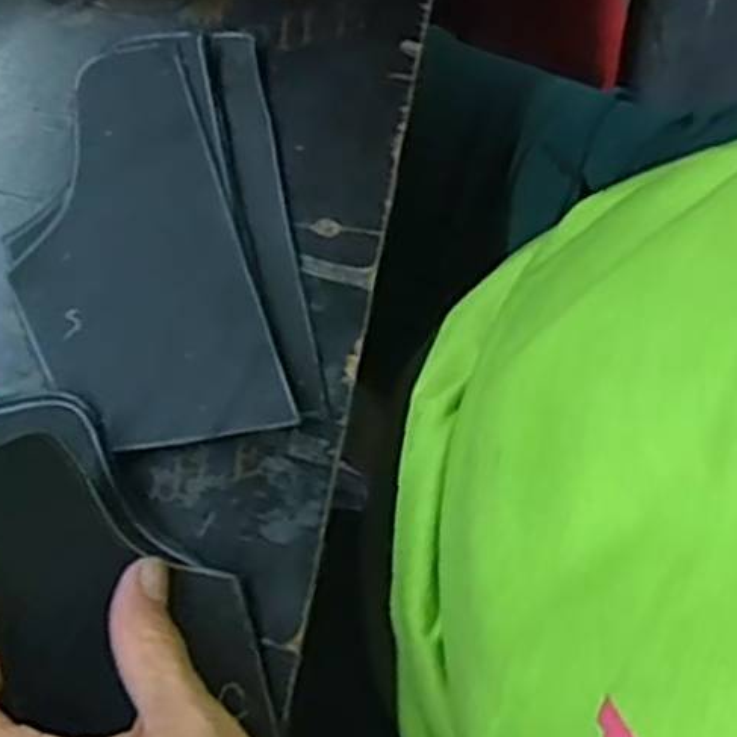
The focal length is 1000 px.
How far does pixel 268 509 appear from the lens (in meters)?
0.341

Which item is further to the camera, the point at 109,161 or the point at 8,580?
the point at 109,161

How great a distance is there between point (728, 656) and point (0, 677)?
186 millimetres

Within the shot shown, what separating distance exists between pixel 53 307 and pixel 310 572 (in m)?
0.124

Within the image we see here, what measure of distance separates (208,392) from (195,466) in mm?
26

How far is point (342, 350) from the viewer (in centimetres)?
35.1

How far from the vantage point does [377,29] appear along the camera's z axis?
367 millimetres

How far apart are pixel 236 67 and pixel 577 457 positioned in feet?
0.603

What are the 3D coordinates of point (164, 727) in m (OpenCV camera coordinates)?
(-0.054, 0.093, 0.266)

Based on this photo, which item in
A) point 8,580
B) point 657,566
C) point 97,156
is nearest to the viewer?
point 657,566

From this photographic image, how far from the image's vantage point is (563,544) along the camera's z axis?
11.11 inches

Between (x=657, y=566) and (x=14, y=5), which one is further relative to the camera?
(x=14, y=5)

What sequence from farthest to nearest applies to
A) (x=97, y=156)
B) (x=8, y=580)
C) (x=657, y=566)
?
1. (x=97, y=156)
2. (x=8, y=580)
3. (x=657, y=566)

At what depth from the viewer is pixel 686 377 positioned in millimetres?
251

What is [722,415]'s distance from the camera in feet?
0.795

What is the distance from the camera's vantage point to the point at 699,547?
0.243 metres

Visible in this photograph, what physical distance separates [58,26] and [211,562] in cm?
20.3

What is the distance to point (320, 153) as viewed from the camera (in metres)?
0.359

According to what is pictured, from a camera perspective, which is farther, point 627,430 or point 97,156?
point 97,156

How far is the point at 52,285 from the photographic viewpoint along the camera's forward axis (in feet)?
1.083

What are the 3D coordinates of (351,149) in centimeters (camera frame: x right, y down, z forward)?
(-0.7, -8.0, 36.1)

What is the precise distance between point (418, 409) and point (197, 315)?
0.099m

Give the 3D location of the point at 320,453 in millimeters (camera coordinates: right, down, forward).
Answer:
(-18, 28, 346)
